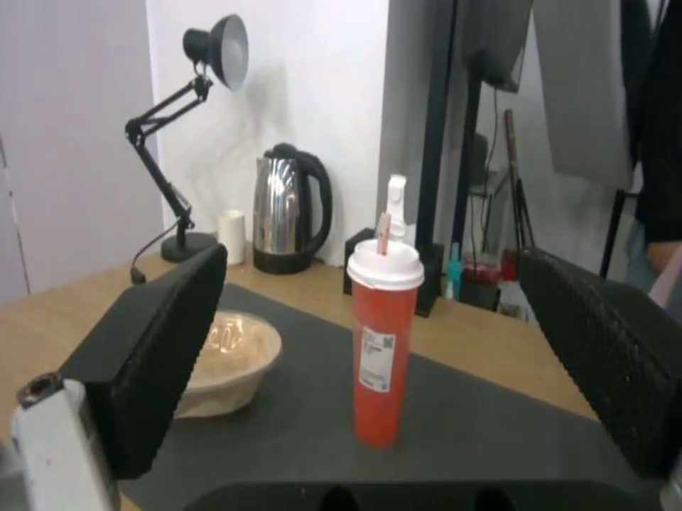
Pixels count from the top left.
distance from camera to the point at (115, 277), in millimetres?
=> 795 millimetres
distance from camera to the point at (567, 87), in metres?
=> 1.508 metres
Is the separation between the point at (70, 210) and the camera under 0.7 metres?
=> Nope
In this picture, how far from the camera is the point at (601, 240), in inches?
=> 100.4 inches
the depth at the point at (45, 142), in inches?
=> 38.6 inches
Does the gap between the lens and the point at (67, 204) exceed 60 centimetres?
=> Yep
